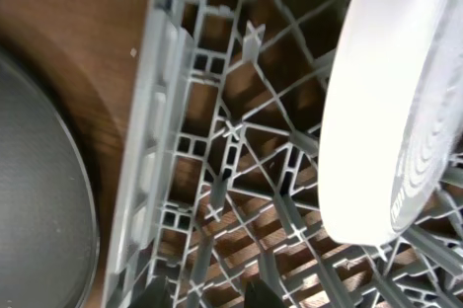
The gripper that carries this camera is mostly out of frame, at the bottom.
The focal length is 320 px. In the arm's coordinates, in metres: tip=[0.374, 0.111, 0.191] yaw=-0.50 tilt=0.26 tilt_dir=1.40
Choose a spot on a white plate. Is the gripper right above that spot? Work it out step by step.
White plate: pixel (398, 117)
Going straight down, the gripper lands at: (227, 179)
Error right in the picture: about 0.063 m
Error up in the picture: about 0.052 m
Picture right, in the arm's axes = (cos(yaw), sin(yaw)) = (cos(-0.50), sin(-0.50)) = (0.878, -0.479)
Picture up, in the arm's axes = (-sin(yaw), cos(yaw)) = (0.479, 0.878)
Move = error right * picture right + error up * picture up = 0.063 * (0.878, -0.479) + 0.052 * (0.479, 0.878) = (0.080, 0.015) m
Target = tip + move = (0.374, 0.111) + (0.080, 0.015) = (0.454, 0.126) m
Length of the move = sqrt(0.080^2 + 0.015^2) = 0.081 m
Lined up (within 0.02 m)? 0.081 >= 0.02, so no
